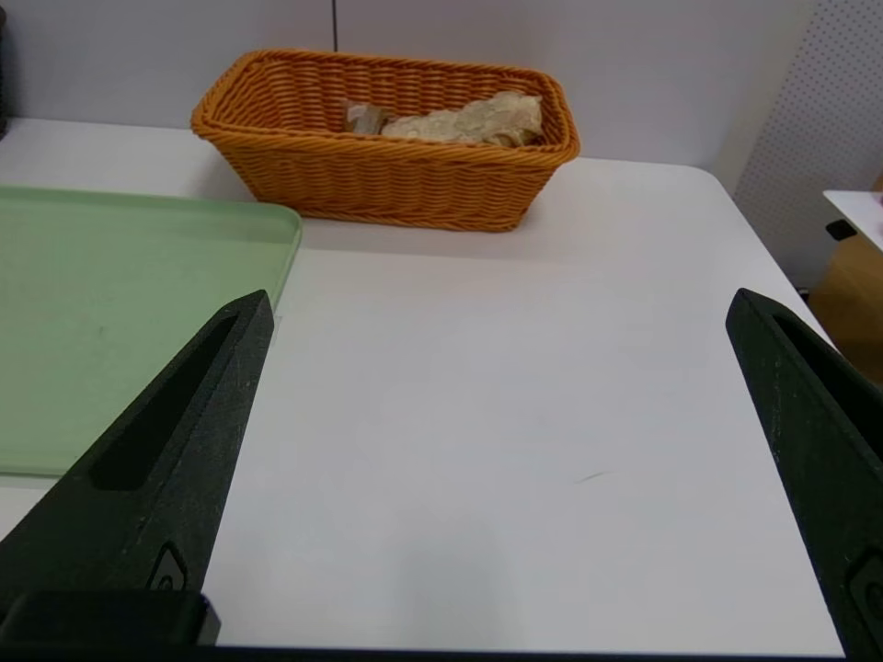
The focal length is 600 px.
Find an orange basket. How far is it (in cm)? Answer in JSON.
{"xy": [386, 175], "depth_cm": 45.1}
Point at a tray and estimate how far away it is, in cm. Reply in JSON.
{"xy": [19, 303], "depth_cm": 40.0}
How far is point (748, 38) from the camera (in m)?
0.554
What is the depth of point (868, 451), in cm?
8.4
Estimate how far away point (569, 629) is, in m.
0.270
